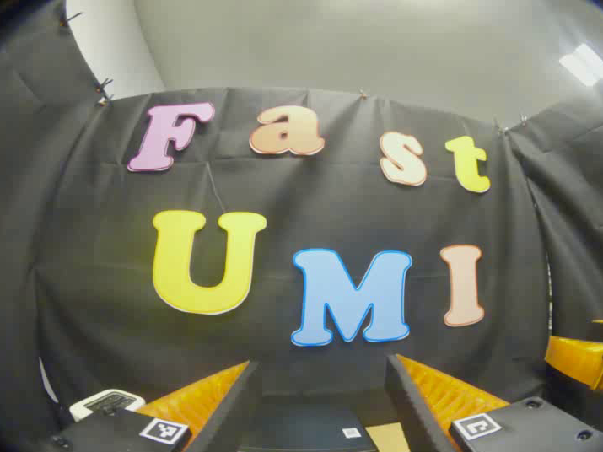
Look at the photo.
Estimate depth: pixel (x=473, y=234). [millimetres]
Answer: 841 millimetres
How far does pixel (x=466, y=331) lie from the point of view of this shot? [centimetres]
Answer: 72.8 centimetres
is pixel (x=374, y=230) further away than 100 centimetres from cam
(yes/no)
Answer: no
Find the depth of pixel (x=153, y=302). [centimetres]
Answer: 67.9 centimetres
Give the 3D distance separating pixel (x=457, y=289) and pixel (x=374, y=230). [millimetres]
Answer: 368 millimetres
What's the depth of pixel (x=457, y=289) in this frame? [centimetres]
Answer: 76.7 centimetres
